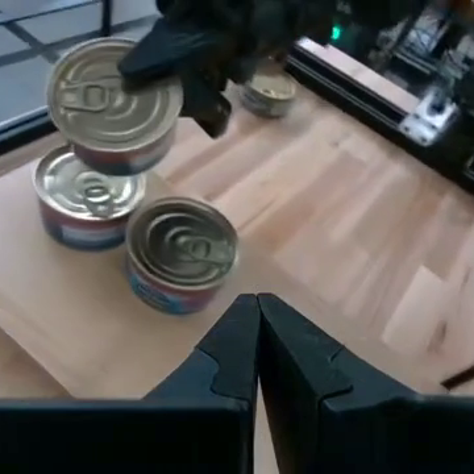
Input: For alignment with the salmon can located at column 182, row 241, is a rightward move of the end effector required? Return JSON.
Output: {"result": false}
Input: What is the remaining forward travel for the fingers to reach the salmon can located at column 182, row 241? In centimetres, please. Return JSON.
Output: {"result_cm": 20.3}
